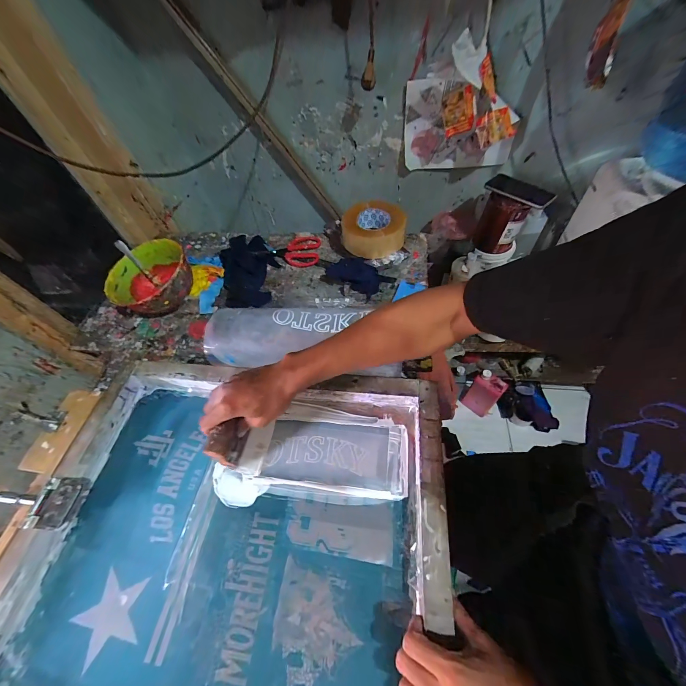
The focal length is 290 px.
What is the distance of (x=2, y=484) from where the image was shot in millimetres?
511

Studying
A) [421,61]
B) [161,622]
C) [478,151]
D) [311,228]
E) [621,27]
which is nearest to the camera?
[161,622]

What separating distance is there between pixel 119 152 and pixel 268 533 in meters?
0.899

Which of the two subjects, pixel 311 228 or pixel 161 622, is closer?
pixel 161 622

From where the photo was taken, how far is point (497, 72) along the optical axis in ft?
2.191

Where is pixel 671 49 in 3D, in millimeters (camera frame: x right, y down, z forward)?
(705, -631, 624)

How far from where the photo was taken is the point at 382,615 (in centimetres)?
33.7

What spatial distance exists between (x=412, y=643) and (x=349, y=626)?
0.092 metres

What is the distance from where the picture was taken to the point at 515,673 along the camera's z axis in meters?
0.260

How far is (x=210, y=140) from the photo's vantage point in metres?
0.878

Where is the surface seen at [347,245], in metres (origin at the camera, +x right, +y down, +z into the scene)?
(0.009, -0.223, 0.666)

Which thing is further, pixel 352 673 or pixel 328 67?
pixel 328 67

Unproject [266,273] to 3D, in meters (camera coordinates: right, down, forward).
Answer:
(-0.182, -0.164, 0.690)

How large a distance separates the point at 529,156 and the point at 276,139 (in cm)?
70.8

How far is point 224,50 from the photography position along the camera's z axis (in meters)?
0.727

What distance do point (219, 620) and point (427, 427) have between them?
0.348 metres

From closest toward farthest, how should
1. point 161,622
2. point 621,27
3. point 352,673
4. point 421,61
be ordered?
point 352,673 → point 161,622 → point 621,27 → point 421,61

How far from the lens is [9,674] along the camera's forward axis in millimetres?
335

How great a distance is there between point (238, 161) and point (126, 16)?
347mm

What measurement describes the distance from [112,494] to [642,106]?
54.10 inches

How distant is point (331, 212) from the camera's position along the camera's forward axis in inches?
40.38

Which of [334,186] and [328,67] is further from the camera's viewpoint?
[334,186]

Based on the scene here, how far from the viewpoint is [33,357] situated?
1.810 ft
